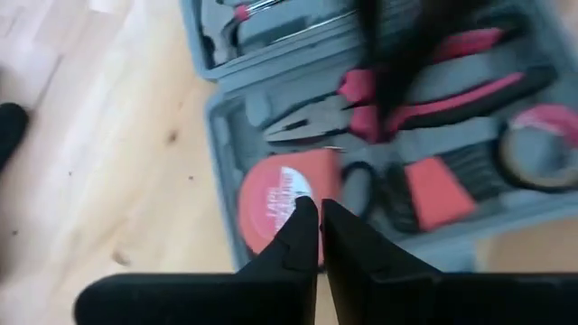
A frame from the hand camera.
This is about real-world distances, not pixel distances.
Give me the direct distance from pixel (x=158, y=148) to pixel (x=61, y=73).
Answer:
5.0 inches.
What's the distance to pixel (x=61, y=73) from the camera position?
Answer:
10.0 inches.
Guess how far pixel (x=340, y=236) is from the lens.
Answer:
3.0 inches.
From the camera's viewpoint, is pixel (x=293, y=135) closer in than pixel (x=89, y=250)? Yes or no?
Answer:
Yes.
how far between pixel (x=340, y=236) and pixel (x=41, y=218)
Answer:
10.4 inches.
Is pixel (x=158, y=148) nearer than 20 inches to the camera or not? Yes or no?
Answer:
Yes.
